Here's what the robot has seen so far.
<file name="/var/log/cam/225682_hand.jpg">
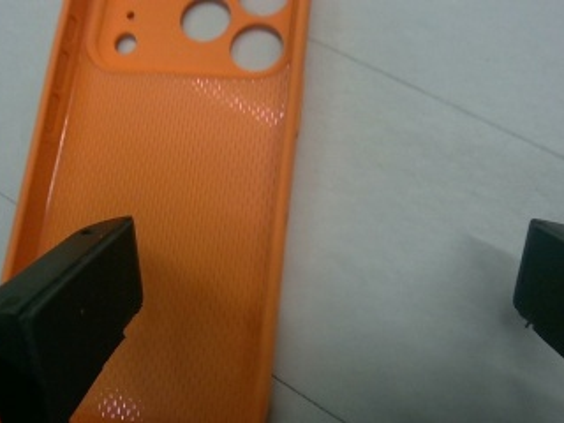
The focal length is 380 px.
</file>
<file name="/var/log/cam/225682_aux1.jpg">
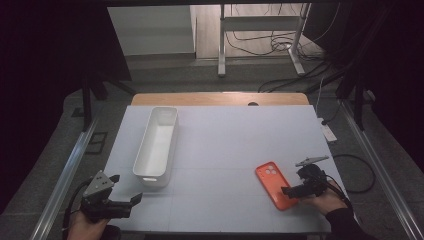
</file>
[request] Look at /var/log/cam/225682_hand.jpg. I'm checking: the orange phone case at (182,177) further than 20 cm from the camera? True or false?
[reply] False.
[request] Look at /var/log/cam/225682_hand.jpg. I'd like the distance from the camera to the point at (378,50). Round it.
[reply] Approximately 12 cm.
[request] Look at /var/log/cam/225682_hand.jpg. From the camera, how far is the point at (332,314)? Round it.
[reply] Approximately 10 cm.
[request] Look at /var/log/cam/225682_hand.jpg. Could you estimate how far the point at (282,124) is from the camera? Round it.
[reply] Approximately 12 cm.
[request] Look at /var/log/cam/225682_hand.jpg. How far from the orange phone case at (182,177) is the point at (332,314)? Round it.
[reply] Approximately 6 cm.
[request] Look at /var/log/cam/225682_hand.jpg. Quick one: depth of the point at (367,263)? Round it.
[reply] Approximately 11 cm.
